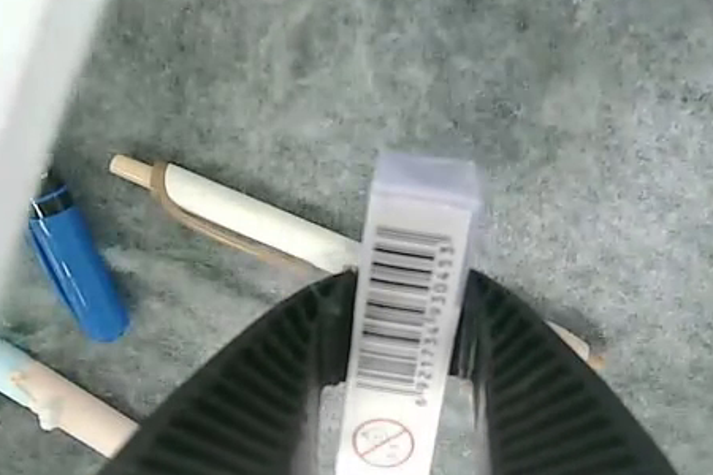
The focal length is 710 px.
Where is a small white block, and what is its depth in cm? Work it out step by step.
Pixel: (417, 217)
Edges: (354, 327), (451, 343)
Apparent size = sqrt((451 - 354)^2 + (343 - 327)^2) = 98 px
Physical size: about 1.7 cm
Depth = focal length * physical size / apparent size = 710 * 1.7 / 98 = 12.3 cm
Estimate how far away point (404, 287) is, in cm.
11.7
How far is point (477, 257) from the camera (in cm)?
19.7
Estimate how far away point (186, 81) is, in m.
0.182
